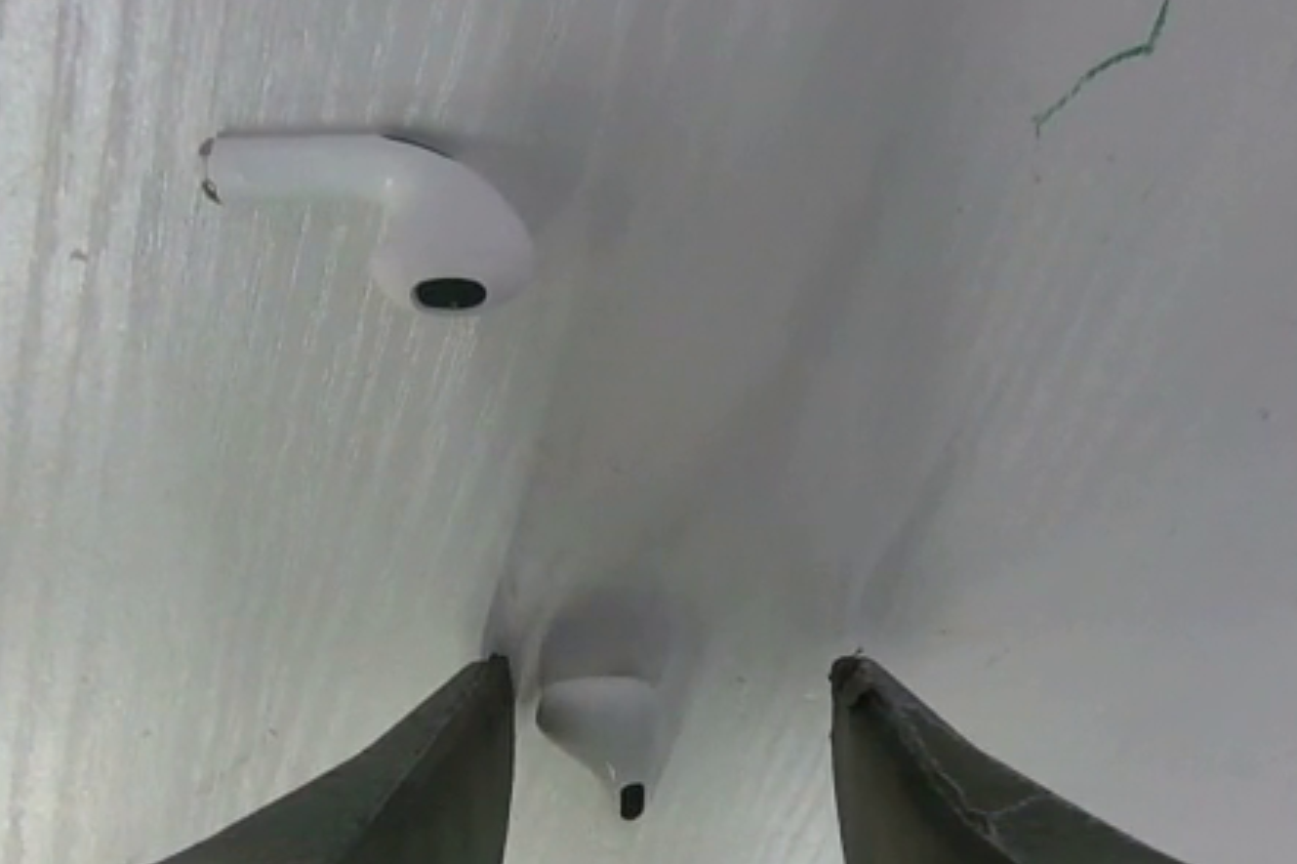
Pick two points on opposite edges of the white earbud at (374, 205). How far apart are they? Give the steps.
True span ≈ 3.2 cm
Edge pixels: (234, 135), (527, 282)
Apparent span = √((527 - 234)² + (282 - 135)²) = 328 px
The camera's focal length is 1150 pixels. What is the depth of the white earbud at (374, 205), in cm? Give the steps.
Depth = focal length · true span / apparent span = 1150 · 3.2 / 328 = 11.2 cm
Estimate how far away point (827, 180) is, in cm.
12.1
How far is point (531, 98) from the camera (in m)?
0.113
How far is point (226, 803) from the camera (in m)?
0.159
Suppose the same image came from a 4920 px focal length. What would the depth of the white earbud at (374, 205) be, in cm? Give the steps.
Depth = focal length · true span / apparent span = 4920 · 3.2 / 328 = 48.0 cm
